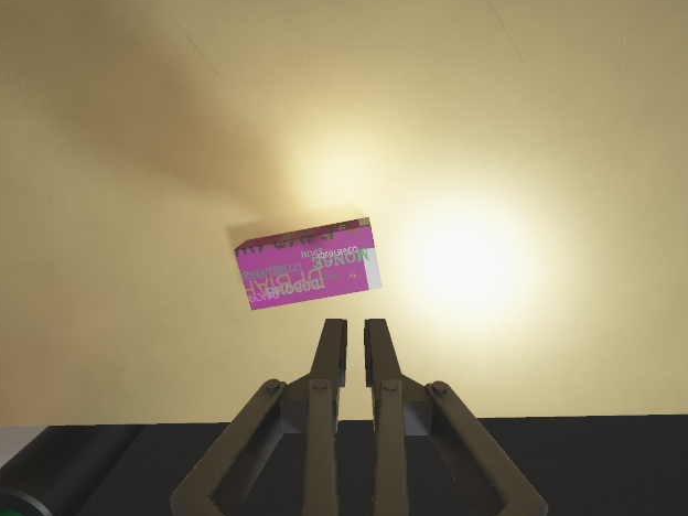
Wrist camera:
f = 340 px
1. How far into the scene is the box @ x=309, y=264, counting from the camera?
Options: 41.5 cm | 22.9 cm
22.9 cm
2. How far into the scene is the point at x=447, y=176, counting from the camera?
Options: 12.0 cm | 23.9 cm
23.9 cm
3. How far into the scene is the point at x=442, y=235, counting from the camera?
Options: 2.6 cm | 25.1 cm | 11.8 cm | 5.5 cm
25.1 cm
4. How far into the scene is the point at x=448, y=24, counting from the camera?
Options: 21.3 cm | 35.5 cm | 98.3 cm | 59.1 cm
21.3 cm
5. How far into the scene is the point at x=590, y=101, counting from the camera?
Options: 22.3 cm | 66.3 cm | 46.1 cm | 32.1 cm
22.3 cm
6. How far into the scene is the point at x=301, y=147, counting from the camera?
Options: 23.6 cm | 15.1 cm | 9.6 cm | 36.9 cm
23.6 cm
